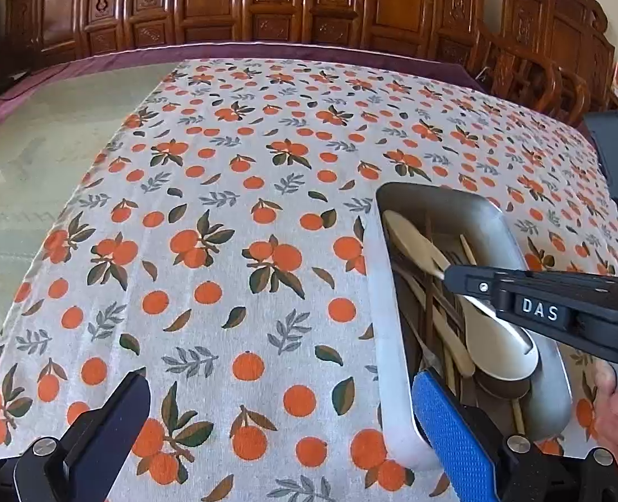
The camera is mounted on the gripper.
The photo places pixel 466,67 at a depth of 115 centimetres.
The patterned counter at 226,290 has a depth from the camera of 25 centimetres.
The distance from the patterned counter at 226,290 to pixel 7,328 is 20 centimetres.
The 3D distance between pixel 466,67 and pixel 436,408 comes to 145 centimetres.
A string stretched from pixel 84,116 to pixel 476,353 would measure 61 centimetres.
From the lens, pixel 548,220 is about 37 centimetres away.
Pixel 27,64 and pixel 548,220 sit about 194 centimetres from each other.
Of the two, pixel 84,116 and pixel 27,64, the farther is pixel 27,64.
